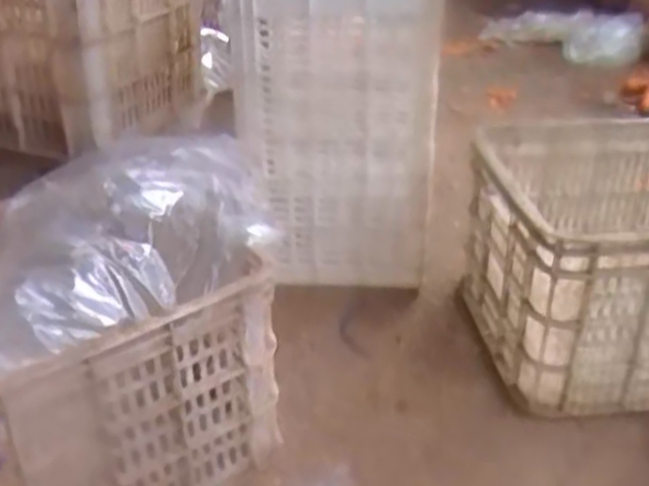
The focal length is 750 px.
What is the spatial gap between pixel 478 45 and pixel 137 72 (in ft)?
5.258

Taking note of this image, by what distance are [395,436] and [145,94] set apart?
24.89 inches

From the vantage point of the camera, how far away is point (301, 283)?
1266 millimetres

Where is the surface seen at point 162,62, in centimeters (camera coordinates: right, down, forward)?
(-27.6, -30.8, 126.6)

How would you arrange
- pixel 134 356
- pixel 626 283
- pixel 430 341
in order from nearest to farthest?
pixel 134 356, pixel 626 283, pixel 430 341

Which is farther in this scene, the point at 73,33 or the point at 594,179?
the point at 594,179

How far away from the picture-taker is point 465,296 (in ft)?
3.819

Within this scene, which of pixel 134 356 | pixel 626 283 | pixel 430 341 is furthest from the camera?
pixel 430 341

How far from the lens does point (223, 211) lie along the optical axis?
3.061ft

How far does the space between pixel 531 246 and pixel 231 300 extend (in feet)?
1.251

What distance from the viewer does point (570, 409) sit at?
1.003 meters

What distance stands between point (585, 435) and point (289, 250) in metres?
0.527

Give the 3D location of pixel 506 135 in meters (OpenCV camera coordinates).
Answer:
(0.302, -0.178, 1.238)

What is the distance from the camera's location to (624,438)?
0.963 m

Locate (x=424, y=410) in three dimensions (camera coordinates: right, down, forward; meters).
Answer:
(0.137, 0.231, 1.046)

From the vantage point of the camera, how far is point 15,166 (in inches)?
46.16

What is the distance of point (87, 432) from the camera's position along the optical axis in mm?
759

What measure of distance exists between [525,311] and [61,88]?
0.687m

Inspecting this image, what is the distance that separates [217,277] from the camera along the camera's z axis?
2.809ft

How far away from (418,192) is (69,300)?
63.4cm

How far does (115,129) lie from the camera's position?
3.576 feet

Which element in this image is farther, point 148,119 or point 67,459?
point 148,119

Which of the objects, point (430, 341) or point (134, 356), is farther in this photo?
point (430, 341)
